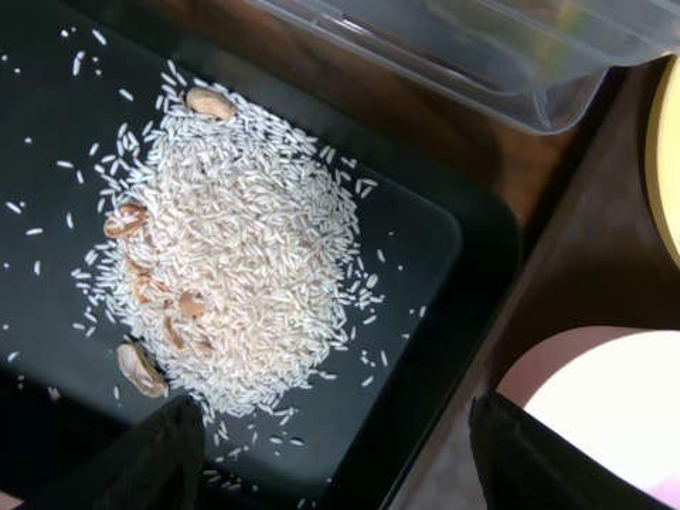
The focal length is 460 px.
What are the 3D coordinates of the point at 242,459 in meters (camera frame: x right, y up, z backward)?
(-0.046, -0.098, -0.218)

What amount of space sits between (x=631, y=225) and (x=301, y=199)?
0.501ft

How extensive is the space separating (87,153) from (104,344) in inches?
3.35

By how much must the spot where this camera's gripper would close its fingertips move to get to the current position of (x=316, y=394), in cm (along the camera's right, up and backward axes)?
(-0.9, -3.1, -12.0)

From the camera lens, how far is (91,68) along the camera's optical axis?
7.52 inches

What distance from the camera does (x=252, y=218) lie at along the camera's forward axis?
0.656 ft

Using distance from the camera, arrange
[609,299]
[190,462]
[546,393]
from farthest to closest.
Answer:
[609,299] > [546,393] > [190,462]

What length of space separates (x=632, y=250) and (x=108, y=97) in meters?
0.24

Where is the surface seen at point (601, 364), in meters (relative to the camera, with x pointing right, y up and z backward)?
(0.099, -0.041, -0.174)

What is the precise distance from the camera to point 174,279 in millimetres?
201

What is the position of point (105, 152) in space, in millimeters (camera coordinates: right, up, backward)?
(-101, 44, -195)

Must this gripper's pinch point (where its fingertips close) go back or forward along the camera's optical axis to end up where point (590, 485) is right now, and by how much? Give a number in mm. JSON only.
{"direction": "back", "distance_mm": 39}

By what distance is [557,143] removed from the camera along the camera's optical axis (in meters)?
0.21

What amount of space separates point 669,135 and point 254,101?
0.590 feet

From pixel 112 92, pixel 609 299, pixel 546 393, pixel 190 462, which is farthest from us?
pixel 609 299

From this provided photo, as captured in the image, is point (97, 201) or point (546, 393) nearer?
point (546, 393)

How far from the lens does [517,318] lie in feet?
0.71

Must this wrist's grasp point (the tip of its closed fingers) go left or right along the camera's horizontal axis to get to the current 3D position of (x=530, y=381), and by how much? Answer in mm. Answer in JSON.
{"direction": "right", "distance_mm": 78}

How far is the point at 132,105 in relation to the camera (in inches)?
7.63

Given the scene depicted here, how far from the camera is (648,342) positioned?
170 mm

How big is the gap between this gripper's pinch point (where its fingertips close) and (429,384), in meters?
0.11

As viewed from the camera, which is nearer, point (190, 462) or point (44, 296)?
point (190, 462)

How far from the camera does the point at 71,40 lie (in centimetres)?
18.9

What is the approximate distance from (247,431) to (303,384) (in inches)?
1.39

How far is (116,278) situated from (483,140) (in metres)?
0.17

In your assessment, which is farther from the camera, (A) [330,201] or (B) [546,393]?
(A) [330,201]

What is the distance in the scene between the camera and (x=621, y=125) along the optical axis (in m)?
0.21
